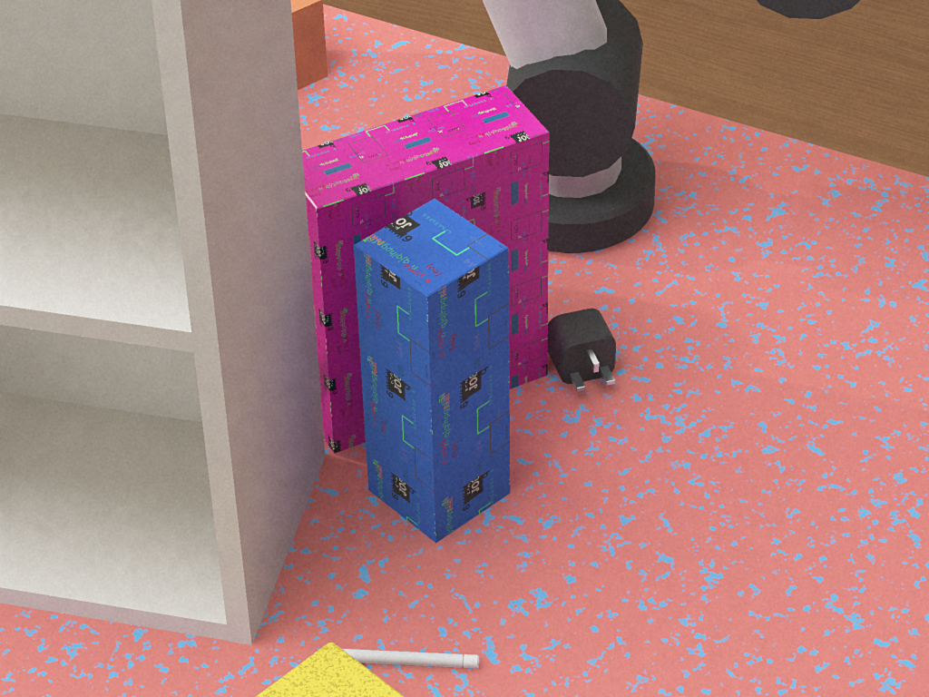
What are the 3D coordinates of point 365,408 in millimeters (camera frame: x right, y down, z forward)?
(-65, 40, 1622)

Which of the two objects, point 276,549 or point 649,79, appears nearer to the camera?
point 276,549

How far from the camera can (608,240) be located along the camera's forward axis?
1.85m

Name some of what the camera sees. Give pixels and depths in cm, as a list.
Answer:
- box (435, 367): 153.5 cm
- charger (581, 348): 172.9 cm

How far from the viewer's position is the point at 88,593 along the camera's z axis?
5.210 ft

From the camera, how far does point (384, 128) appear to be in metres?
1.62

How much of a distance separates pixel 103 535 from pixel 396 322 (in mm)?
256

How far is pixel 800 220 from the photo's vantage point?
1884mm

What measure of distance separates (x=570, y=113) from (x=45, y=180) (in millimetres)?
435

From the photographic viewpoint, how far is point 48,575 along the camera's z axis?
1.60 metres

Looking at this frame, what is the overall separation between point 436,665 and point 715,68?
2169mm

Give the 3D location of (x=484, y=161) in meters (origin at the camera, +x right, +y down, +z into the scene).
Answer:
(0.013, -0.121, 1.602)

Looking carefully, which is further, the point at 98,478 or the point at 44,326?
the point at 98,478

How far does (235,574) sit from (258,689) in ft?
0.25

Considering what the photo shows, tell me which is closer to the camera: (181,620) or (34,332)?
(181,620)

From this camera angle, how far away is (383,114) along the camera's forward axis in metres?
2.00

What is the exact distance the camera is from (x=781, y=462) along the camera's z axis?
1.69 metres

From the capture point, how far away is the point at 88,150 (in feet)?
5.02
